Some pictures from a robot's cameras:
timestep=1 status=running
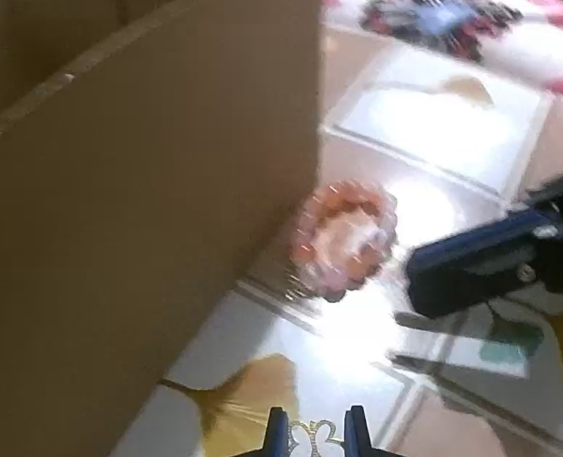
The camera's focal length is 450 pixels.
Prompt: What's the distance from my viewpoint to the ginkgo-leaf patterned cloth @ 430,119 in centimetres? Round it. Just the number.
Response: 23

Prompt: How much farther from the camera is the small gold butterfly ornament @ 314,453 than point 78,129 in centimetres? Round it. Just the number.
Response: 5

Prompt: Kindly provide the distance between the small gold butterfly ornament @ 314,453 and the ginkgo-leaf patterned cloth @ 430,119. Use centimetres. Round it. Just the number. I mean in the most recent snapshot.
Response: 18

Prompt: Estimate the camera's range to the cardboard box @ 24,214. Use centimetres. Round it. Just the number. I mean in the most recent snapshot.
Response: 7

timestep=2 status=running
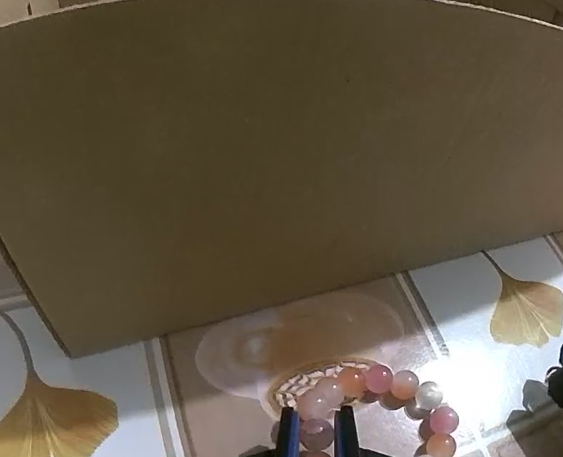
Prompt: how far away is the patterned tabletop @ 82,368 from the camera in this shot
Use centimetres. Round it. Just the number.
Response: 14

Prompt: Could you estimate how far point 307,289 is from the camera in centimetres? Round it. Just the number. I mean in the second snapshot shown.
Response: 16

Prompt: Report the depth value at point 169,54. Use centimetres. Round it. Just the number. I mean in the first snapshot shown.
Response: 9

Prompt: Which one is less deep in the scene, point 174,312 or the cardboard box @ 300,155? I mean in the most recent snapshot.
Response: cardboard box @ 300,155

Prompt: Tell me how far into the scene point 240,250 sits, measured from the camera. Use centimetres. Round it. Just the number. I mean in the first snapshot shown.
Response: 17

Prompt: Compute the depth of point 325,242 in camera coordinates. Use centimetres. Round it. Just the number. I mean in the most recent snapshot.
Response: 14

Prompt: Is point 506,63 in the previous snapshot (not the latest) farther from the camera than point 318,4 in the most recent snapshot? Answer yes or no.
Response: Yes.

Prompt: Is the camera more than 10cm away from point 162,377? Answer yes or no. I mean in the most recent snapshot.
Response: Yes.

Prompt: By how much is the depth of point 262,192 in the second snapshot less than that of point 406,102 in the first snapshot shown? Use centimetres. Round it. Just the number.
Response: 12

